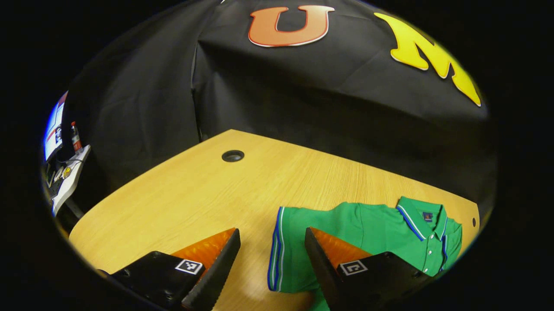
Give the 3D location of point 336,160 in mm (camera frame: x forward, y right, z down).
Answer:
(318, 144, 6)

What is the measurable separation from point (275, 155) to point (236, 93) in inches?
10.63

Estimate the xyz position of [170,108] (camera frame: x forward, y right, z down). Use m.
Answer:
(0.391, -0.417, -0.221)

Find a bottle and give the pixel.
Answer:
[76, 136]

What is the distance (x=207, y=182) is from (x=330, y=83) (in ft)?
1.171

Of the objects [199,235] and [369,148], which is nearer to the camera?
[199,235]

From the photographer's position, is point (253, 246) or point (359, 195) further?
point (359, 195)

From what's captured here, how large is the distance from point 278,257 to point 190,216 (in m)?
0.147

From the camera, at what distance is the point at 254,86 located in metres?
0.353

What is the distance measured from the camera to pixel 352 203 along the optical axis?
195 mm

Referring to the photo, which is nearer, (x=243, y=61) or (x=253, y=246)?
(x=253, y=246)

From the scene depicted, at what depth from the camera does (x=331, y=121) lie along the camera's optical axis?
0.312m

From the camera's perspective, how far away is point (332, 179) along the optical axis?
258mm

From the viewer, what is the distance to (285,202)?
210mm

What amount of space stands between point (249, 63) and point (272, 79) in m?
0.101

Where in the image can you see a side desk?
(65, 181)

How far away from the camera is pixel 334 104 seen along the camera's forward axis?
0.285 meters

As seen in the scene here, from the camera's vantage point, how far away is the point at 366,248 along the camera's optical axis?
0.119 meters

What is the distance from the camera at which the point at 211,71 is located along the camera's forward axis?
373 mm
